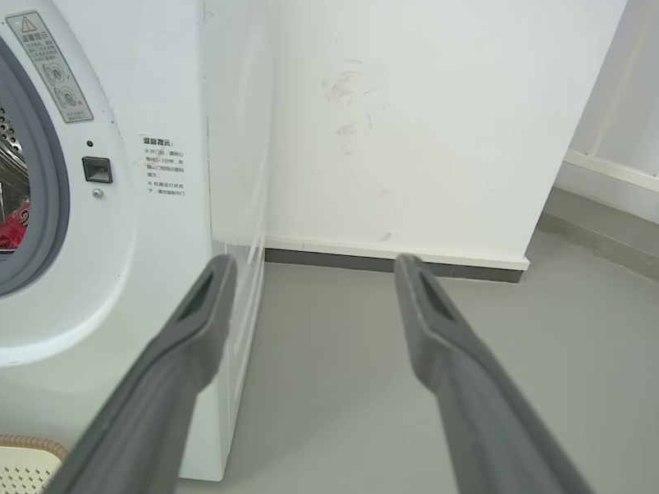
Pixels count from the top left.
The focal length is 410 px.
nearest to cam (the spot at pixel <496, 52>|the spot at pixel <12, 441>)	the spot at pixel <12, 441>
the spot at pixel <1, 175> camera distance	66.9 cm
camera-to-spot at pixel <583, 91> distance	86.4 cm
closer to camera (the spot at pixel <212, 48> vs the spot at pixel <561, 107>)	the spot at pixel <212, 48>
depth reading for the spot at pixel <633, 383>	85.0 cm
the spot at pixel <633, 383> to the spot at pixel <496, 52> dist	73.2 cm
